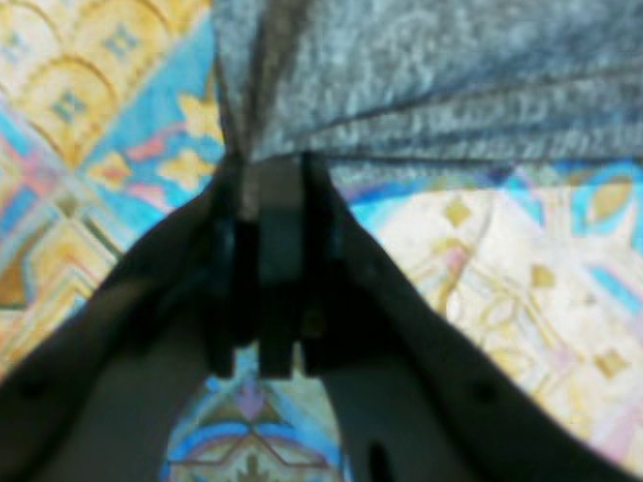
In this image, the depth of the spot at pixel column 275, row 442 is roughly 6.9 in.
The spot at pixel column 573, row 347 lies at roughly 6.5 in from the camera.
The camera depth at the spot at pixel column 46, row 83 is 6.6 in.
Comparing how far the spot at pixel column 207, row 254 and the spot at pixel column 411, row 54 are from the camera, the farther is the spot at pixel column 411, row 54.
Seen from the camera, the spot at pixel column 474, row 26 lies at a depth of 6.0 in.
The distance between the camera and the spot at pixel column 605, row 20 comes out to 6.1 in.
